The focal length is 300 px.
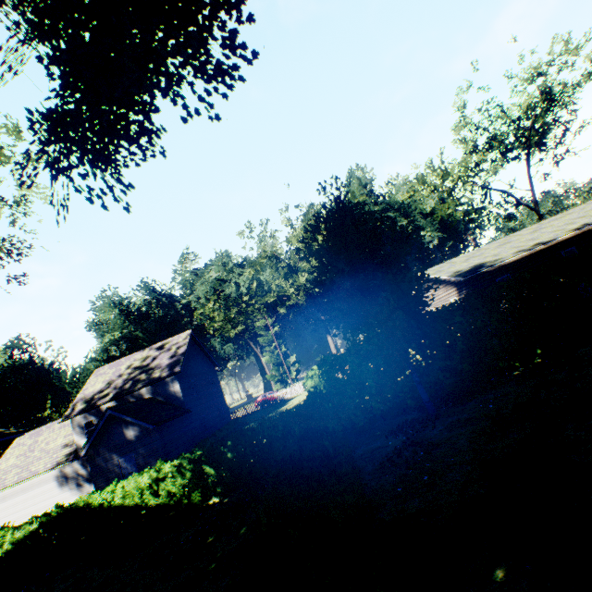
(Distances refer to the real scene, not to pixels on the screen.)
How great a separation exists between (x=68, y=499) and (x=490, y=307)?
34.3 m

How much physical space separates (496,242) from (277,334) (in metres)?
44.1

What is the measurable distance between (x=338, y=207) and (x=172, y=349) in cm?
2533

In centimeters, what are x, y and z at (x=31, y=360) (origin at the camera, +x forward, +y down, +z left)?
(6675, 1450, 5955)

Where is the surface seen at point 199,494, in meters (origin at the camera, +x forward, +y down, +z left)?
(10.75, 7.21, 3.51)

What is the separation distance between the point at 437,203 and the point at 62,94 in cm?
7014

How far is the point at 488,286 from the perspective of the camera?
2097 cm

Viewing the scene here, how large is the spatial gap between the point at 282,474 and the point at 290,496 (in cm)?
37

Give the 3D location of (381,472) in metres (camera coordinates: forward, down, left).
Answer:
(7.57, 4.51, -2.19)

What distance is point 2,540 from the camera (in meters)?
11.0

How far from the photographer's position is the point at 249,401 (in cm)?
7781

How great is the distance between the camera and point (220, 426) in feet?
101

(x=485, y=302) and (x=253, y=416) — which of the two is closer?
(x=485, y=302)

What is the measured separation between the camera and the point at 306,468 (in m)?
4.84

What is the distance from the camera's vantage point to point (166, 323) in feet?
224

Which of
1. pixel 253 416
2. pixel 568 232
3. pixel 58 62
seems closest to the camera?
pixel 58 62

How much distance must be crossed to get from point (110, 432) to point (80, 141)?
68.5 feet

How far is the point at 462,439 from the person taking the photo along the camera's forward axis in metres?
7.48

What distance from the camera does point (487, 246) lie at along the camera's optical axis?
25875 millimetres

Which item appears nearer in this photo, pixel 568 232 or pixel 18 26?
pixel 18 26

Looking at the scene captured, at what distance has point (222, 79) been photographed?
27.7 ft

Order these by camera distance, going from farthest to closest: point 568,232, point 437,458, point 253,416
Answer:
point 253,416 > point 568,232 > point 437,458

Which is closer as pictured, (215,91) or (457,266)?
(215,91)
